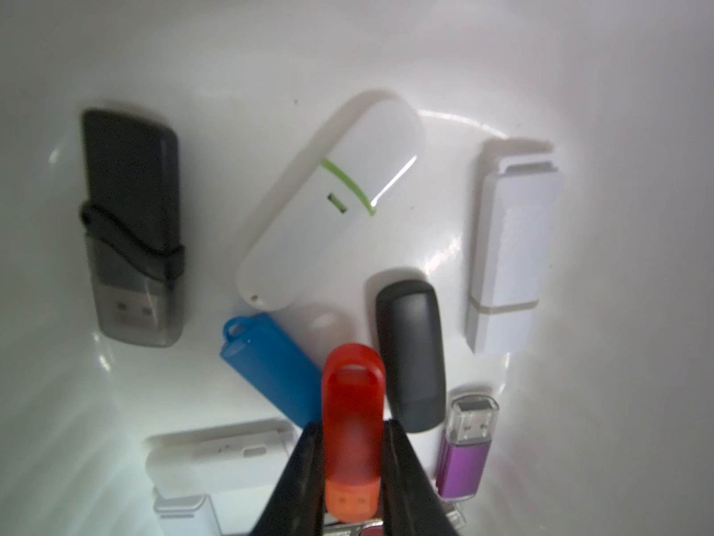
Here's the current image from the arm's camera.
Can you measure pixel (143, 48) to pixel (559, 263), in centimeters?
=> 11.8 cm.
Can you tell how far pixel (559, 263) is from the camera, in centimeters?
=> 9.2 cm.
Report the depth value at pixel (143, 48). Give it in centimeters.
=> 6.1 cm.
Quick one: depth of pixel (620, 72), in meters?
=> 0.068 m.
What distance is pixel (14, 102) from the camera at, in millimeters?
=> 64 mm.
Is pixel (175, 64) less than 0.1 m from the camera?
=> Yes.
